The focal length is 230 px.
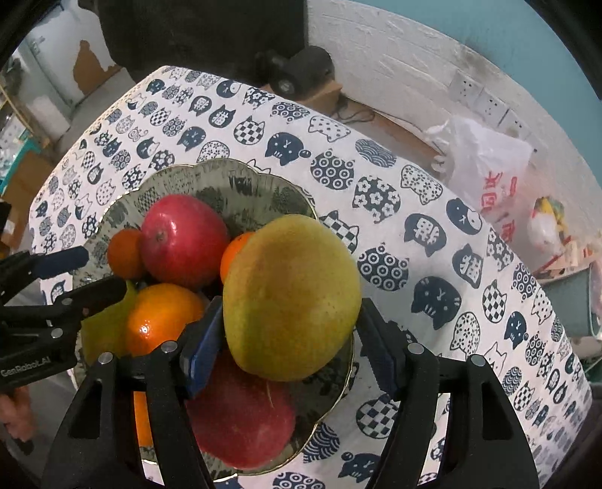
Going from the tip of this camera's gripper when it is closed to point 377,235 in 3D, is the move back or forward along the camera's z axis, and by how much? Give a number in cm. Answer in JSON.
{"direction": "forward", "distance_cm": 4.8}

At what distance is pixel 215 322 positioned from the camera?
0.09 meters

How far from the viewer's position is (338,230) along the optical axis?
0.19 meters

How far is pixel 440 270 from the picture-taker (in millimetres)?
152

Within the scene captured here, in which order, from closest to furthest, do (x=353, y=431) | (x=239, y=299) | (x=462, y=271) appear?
(x=239, y=299), (x=353, y=431), (x=462, y=271)

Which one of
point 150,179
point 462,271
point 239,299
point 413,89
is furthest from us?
point 413,89

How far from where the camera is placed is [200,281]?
155 mm

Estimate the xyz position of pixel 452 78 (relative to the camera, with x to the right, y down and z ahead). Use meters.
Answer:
(0.424, -0.436, 0.380)

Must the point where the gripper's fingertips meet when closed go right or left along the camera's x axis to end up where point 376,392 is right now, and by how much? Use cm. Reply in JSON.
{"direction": "right", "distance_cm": 5.6}

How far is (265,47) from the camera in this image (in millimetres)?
509

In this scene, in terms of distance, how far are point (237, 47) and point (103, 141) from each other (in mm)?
449

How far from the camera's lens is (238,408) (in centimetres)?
8.1

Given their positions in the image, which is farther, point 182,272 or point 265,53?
point 265,53

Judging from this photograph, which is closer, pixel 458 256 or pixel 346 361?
pixel 346 361

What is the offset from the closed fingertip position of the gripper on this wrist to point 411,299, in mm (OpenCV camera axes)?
(86, 4, 20)

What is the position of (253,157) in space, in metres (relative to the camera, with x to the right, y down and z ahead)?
(-0.039, -0.087, 0.222)

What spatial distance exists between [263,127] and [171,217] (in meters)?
0.14

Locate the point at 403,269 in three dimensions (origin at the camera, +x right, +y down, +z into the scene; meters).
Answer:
(0.085, 0.020, 0.162)

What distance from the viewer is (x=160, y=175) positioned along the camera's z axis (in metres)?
0.18

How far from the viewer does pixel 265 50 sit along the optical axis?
52.0 cm

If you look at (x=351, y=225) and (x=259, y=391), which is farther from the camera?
(x=351, y=225)

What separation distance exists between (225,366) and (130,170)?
0.28 metres

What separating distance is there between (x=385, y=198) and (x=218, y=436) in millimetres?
198

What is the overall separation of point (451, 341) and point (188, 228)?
20.7cm

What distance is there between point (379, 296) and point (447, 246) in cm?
7.2

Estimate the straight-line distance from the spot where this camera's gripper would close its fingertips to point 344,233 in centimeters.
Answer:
8.3

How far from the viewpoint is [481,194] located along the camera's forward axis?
0.41 m
